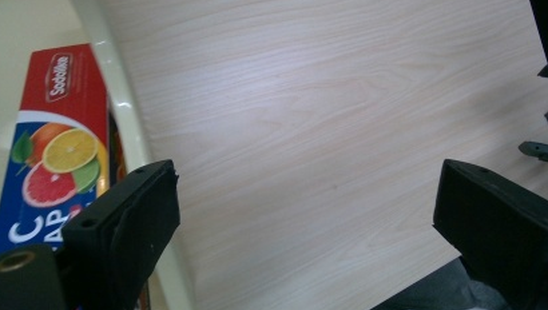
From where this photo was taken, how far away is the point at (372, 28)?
Approx. 34.7 centimeters.

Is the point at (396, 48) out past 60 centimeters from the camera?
No.

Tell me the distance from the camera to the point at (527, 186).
Approx. 41.0 centimeters.

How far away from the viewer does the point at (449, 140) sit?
Approx. 37.5 centimeters.

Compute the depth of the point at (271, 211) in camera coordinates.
Approx. 30.9 centimeters.

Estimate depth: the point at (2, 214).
Approx. 14.6 centimeters.

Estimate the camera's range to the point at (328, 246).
Approx. 32.5 centimeters.

